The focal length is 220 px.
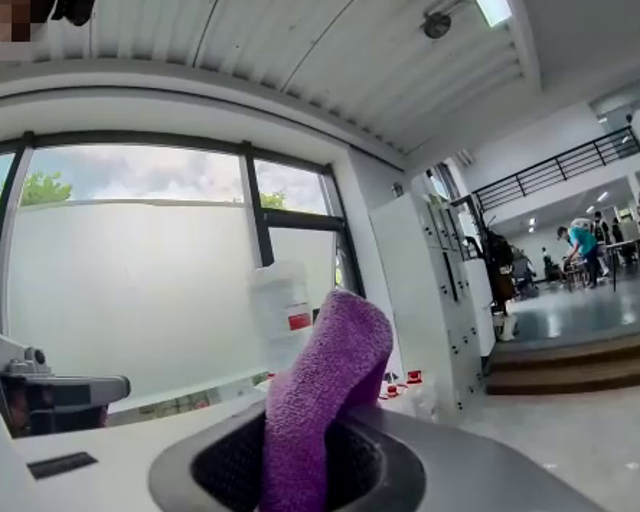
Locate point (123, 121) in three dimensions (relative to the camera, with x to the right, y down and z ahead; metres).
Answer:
(-1.301, -0.990, 1.067)

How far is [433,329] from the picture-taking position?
4.823 ft

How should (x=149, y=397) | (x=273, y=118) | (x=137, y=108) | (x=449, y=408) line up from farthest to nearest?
(x=273, y=118) → (x=449, y=408) → (x=137, y=108) → (x=149, y=397)

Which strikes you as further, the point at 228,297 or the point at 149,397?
the point at 228,297

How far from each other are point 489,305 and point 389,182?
1.794 meters

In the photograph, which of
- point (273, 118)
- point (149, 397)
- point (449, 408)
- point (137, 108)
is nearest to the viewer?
point (149, 397)

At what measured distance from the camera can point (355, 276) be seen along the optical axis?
6.632 feet

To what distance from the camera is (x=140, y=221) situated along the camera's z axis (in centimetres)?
109.9

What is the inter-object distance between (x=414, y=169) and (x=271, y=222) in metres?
2.251

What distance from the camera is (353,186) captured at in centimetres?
208.7

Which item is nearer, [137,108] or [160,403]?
[160,403]

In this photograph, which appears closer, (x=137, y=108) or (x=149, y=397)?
(x=149, y=397)

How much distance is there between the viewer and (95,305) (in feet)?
2.649

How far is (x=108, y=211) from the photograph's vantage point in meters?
0.985

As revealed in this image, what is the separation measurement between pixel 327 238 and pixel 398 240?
65.0cm

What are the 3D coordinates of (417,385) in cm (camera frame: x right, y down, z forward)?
(69.8, 87.2, 130.1)

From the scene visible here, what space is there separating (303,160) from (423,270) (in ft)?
5.031

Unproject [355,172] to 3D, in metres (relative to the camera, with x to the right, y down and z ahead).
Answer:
(0.347, -0.815, 2.104)

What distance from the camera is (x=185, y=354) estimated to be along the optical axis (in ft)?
3.424

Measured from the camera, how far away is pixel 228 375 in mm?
1162

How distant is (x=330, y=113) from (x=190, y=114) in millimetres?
1300

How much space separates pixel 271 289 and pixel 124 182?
50.18 inches

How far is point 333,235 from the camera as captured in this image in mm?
2131
